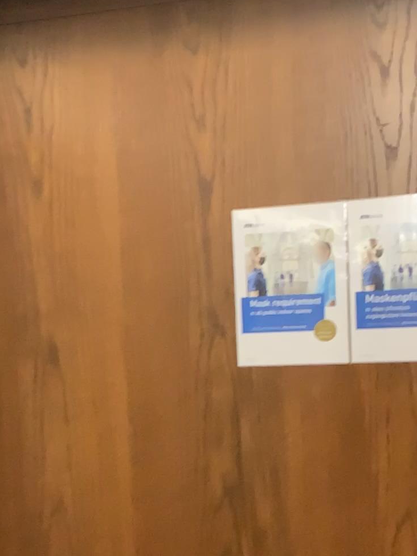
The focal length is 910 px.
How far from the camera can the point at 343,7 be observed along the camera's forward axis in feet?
5.59

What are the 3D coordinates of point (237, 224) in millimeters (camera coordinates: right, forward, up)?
(53, 1732, 99)

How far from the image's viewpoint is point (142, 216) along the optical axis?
1.77 metres

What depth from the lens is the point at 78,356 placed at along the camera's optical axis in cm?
180

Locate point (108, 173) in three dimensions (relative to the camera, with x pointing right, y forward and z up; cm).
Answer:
(-20, 179, 20)

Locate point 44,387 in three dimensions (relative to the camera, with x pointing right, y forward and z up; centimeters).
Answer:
(-33, 182, -22)

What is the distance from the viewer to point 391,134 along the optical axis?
1.67 meters

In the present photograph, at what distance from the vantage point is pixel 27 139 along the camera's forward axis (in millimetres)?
1838

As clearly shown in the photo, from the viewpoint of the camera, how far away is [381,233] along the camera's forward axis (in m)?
1.67

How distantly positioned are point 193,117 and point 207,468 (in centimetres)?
67

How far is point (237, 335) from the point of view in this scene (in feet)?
5.71

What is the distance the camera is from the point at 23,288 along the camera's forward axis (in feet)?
6.11

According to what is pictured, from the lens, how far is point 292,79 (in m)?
1.71
